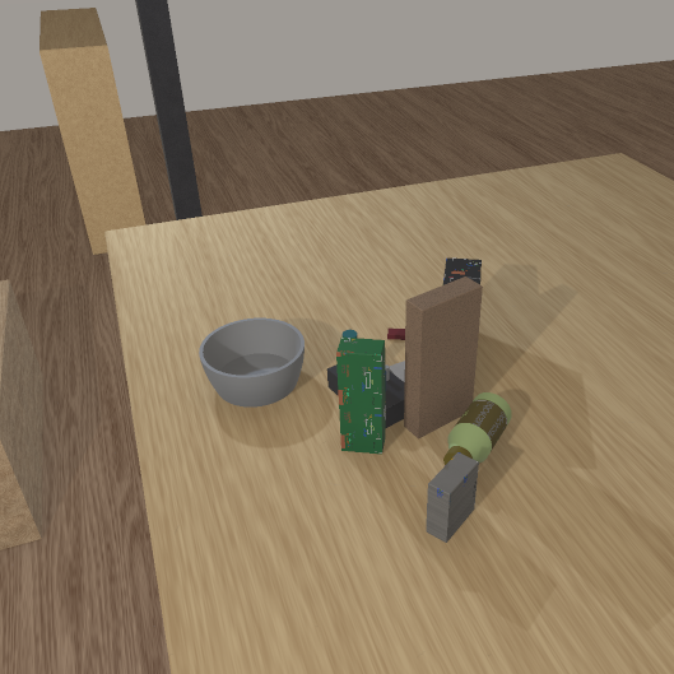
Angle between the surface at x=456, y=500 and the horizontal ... 90 deg
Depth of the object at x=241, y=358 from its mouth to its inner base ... 1.9 inches
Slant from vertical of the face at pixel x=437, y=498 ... 0 deg
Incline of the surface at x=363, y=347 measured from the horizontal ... 1 deg
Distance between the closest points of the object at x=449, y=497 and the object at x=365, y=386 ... 4.2 inches
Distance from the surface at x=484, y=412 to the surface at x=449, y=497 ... 6.2 inches
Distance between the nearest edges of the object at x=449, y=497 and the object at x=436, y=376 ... 4.0 inches
